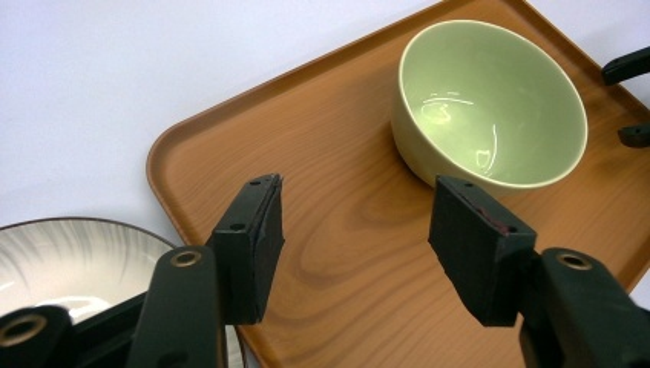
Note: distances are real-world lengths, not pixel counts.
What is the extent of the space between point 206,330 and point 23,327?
3.0cm

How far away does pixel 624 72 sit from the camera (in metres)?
0.28

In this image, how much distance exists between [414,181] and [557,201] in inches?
4.62

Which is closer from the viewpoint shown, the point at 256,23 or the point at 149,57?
the point at 149,57

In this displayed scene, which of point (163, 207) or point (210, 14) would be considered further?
point (210, 14)

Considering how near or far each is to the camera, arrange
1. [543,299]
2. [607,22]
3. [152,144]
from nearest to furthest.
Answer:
[543,299], [152,144], [607,22]

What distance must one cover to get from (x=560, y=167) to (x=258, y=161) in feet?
0.61

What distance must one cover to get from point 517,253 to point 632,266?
259 millimetres

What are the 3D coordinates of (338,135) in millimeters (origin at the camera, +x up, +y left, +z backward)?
(36, -9, -247)

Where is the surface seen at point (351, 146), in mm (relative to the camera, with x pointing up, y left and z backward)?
(28, -20, -245)

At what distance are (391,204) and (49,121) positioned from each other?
0.768ft

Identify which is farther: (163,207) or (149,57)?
(149,57)

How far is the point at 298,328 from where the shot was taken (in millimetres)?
192

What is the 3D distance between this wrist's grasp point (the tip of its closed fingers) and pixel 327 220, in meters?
0.11

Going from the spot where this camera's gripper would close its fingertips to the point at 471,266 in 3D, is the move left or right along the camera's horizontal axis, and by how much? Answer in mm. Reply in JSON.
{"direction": "right", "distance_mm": 27}

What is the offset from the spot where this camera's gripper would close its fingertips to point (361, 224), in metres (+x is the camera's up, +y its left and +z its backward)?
(-0.019, -0.014, -0.109)

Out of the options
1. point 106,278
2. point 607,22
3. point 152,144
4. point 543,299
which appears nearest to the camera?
point 543,299

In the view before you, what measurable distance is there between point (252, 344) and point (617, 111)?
1.210ft

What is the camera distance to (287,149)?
0.23m

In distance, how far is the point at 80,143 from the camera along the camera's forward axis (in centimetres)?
21.4

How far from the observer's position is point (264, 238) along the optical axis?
81 millimetres

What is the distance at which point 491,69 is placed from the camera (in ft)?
0.80

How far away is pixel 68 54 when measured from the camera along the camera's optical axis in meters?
0.24

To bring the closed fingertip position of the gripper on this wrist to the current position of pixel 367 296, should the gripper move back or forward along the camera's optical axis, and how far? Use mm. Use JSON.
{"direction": "forward", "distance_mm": 92}

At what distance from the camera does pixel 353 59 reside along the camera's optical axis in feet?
0.91

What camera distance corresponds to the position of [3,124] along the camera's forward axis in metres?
0.21

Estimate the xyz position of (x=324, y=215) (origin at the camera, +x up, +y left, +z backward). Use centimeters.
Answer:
(-2.1, 0.1, -22.1)
